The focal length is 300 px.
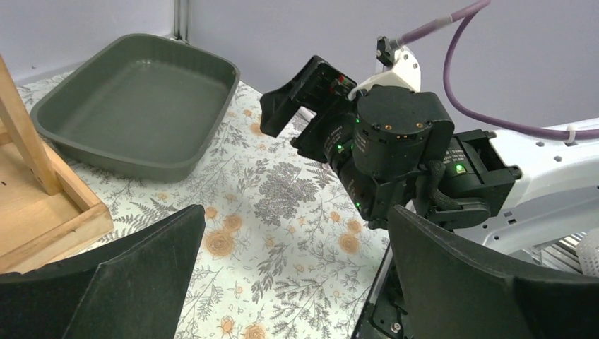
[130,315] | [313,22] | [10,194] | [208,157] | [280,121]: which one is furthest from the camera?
[313,22]

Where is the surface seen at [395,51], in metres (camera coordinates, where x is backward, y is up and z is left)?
(-0.300, 0.119, -0.094)

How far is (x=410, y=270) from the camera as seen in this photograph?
0.119 meters

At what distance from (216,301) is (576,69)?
2.195ft

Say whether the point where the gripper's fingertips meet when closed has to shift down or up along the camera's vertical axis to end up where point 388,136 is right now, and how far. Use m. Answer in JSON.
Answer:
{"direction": "up", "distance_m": 0.045}

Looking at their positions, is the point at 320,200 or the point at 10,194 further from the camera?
the point at 320,200

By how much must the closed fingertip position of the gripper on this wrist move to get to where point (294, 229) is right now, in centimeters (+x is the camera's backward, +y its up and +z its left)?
(-37.0, -7.9, 0.7)

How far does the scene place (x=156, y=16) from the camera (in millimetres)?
761

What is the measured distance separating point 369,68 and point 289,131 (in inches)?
8.72

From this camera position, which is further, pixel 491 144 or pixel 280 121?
pixel 280 121

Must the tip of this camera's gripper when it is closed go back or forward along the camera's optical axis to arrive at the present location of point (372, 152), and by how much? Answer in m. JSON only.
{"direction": "forward", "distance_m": 0.084}

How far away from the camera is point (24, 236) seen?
15.10 inches

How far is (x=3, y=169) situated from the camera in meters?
0.428

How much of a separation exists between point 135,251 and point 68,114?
55.1cm

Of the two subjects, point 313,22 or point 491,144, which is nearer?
point 491,144

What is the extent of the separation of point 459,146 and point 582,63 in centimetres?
39.9

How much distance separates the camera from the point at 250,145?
616 mm

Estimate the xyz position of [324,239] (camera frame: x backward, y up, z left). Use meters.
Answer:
(-0.526, -0.116, -0.041)

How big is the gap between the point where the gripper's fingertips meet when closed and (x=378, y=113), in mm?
115

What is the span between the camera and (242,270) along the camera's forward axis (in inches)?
17.55

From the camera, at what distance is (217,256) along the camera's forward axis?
17.62 inches

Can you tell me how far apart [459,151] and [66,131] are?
1.889 ft

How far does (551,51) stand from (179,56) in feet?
2.351

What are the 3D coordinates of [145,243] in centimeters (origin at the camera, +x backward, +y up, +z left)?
(-9.5, -2.2, 4.9)

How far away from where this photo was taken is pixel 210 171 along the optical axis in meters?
0.545

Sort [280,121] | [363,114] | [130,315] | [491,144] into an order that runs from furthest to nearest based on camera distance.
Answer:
[280,121]
[491,144]
[363,114]
[130,315]

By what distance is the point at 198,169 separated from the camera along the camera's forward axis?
540 mm
